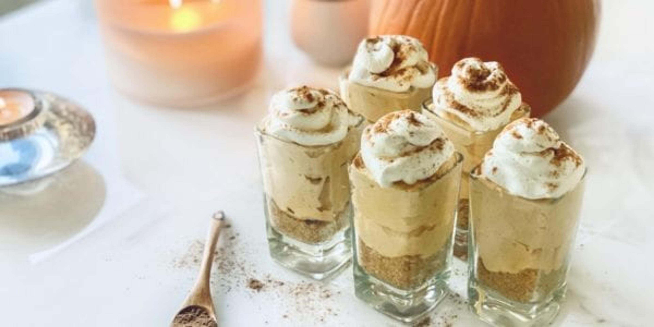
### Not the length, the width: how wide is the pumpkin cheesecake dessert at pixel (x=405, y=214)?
1.7 inches.

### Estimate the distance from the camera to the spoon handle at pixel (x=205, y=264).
24.5 inches.

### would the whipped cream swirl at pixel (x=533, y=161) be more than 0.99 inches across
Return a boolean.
True

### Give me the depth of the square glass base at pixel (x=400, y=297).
23.3 inches.

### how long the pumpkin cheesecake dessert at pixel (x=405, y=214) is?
3.7 inches.

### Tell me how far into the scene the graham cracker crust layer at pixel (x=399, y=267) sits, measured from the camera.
22.9 inches.

